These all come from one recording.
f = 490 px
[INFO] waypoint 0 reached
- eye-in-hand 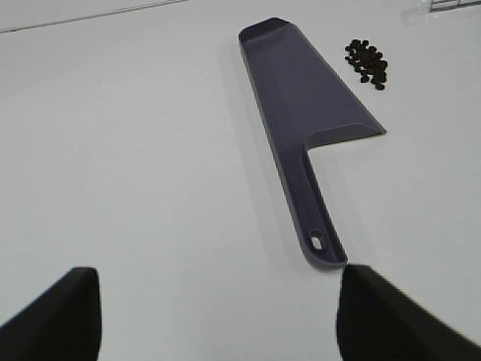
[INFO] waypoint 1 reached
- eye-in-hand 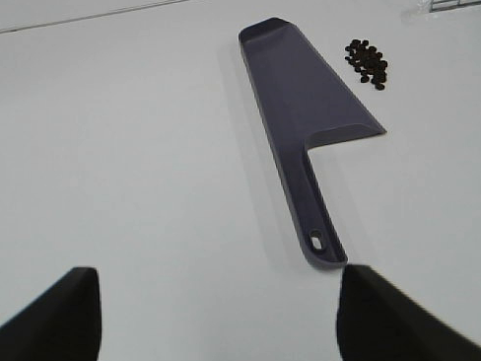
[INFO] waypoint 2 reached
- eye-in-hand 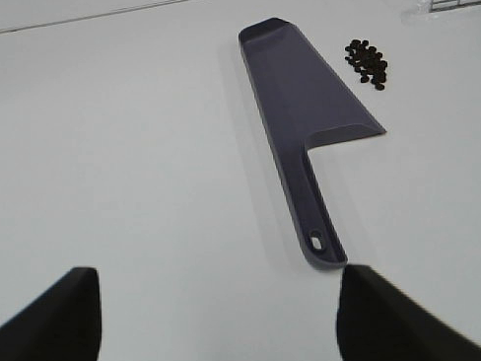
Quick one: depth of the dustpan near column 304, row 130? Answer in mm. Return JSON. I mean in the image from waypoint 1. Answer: {"value_mm": 509}
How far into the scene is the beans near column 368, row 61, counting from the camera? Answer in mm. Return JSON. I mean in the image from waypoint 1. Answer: {"value_mm": 575}
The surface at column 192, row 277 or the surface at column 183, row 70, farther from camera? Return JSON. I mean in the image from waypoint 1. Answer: {"value": "surface at column 183, row 70"}
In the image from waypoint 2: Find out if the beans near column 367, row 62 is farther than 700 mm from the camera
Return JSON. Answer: {"value": false}
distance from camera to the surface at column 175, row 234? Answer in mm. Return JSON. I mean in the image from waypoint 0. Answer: {"value_mm": 438}
